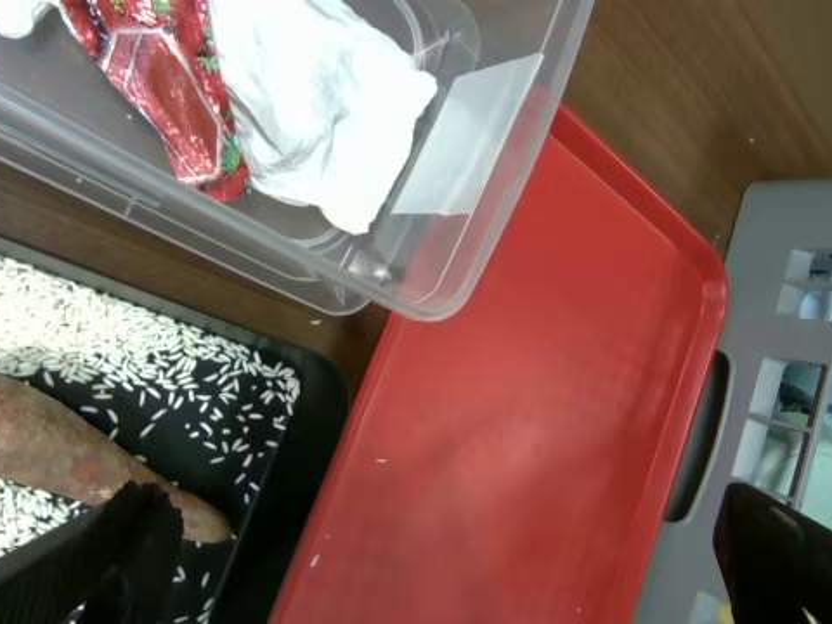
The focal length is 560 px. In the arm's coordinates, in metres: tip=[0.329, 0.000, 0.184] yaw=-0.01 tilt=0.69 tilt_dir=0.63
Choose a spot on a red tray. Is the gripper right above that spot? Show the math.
Red tray: at (487, 513)
Where the gripper would land: (208, 362)
Gap right in the picture ~ 0.167 m
Gap up in the picture ~ -0.112 m
Picture right, in the arm's axes = (cos(yaw), sin(yaw)) = (cos(-0.01), sin(-0.01)) = (1.000, -0.010)
Picture up, in the arm's axes = (-sin(yaw), cos(yaw)) = (0.010, 1.000)
Move = gap right * picture right + gap up * picture up = 0.167 * (1.000, -0.010) + (-0.112) * (0.010, 1.000) = (0.166, -0.114) m
Target = tip + move = (0.329, 0.000) + (0.166, -0.114) = (0.495, -0.114) m
Length of the move = sqrt(0.166**2 + (-0.114)**2) = 0.201 m
Lined up (within 0.02 m)? 0.201 >= 0.02, so no
